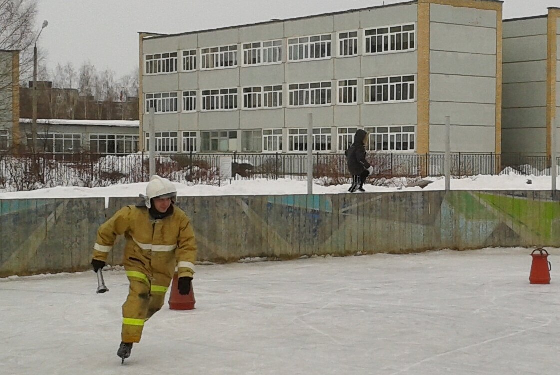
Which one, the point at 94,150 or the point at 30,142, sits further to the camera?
the point at 94,150

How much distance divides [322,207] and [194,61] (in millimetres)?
48875

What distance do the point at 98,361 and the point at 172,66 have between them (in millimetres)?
59208

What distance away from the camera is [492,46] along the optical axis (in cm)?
5459

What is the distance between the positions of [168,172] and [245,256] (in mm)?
16203

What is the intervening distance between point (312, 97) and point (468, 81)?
10308 millimetres

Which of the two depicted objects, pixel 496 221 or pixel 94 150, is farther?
pixel 94 150

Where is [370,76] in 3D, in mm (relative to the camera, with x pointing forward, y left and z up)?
(55000, -5642, 6939)

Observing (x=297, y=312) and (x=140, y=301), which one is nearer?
(x=140, y=301)

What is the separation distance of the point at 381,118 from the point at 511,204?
118ft

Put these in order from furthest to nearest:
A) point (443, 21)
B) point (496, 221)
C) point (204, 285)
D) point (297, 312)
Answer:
point (443, 21), point (496, 221), point (204, 285), point (297, 312)

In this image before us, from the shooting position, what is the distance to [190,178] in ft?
103

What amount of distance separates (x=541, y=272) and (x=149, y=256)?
7332 mm

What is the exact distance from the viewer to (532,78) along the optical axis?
2354 inches

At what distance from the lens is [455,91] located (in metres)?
53.5

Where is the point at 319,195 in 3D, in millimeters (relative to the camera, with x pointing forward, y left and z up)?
(17094, -763, -165)

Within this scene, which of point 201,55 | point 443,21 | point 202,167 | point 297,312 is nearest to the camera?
point 297,312

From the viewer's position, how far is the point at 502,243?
18688 millimetres

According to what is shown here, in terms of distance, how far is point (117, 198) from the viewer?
15.0 metres

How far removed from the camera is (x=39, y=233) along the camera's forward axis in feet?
46.8

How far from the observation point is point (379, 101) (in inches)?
2156

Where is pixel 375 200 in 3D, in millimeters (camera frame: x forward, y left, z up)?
(17656, -1911, -261)

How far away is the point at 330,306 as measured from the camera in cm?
1143
